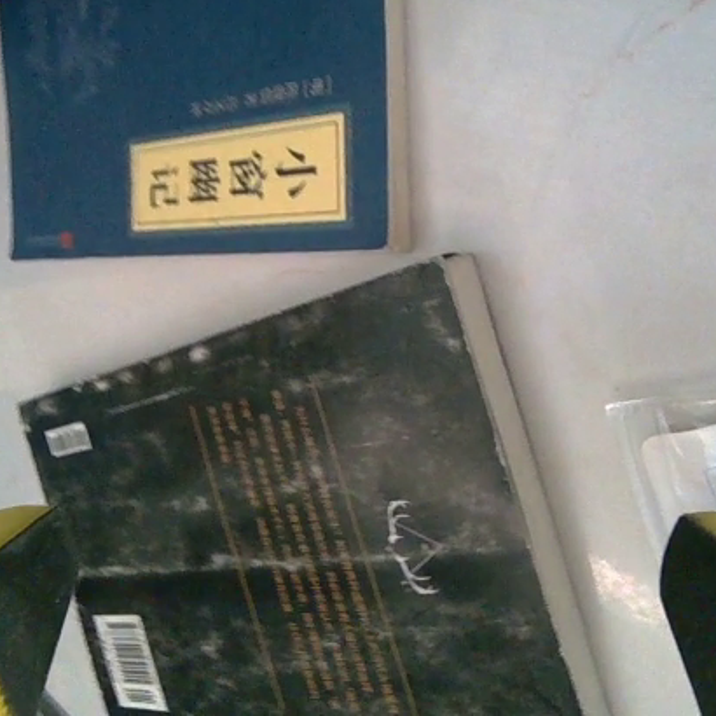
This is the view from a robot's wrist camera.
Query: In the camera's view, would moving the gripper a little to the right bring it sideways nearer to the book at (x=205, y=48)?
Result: No
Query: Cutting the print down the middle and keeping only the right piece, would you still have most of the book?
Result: No
